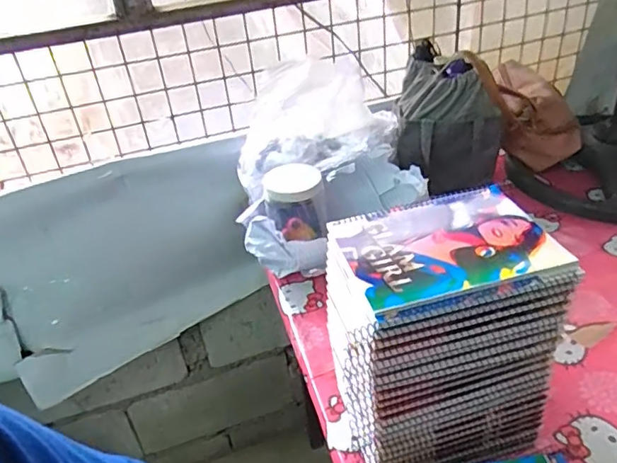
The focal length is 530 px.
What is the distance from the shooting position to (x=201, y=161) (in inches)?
41.07

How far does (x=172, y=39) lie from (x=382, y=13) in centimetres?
41.4

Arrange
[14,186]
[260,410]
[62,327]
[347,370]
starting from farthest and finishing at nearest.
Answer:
[260,410] > [62,327] > [14,186] > [347,370]

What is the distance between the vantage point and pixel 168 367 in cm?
120.8

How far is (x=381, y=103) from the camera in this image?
109.9 cm

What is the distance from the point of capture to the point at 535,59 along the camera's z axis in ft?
3.974

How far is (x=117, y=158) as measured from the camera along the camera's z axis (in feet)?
3.246

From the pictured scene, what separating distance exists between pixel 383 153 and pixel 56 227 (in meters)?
0.615

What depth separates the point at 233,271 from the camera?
1.178 meters

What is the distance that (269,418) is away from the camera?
1.398 m

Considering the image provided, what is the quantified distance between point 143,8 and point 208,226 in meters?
0.460

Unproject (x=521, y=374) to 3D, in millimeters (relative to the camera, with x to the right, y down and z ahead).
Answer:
(216, 144, 540)

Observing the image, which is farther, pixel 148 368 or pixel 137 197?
pixel 148 368

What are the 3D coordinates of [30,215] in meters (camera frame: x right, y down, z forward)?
(-0.500, -0.029, 0.958)

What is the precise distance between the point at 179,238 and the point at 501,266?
769mm

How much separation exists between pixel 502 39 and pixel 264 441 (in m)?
1.138

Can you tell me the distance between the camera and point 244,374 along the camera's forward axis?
130.1 centimetres

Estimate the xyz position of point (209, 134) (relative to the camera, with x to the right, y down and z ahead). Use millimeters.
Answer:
(-195, -191, 1047)

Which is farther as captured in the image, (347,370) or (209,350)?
(209,350)

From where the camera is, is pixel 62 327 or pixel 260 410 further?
pixel 260 410

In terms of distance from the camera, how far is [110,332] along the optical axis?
1.080 metres

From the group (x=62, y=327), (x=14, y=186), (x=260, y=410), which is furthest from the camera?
(x=260, y=410)

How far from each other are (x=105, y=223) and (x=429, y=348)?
747mm
